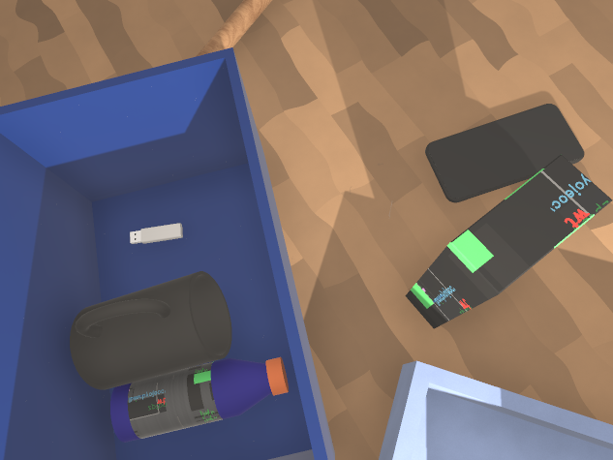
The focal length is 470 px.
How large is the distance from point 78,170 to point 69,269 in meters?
0.094

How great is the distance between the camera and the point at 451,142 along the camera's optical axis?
19.20 inches

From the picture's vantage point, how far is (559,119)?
0.489 m

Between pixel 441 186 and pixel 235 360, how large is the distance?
10.34 inches

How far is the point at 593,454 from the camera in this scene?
1.309 ft

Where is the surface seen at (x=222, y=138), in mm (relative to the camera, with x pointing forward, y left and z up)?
(442, 80, 86)

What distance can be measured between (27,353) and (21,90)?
1.215ft

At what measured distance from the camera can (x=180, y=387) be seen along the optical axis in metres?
0.385

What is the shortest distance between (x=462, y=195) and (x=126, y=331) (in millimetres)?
333

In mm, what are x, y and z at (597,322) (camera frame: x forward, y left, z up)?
(434, -260, -83)

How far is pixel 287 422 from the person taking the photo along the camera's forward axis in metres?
0.417

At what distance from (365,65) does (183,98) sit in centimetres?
24.3

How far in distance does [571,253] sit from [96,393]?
45.5 centimetres

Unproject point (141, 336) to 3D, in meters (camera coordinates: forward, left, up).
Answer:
(0.356, 0.127, -0.082)

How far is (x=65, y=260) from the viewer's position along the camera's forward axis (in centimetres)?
40.8

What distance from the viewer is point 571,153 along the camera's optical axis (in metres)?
0.477

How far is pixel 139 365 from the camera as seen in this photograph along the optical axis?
364mm

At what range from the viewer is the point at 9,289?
12.59 inches
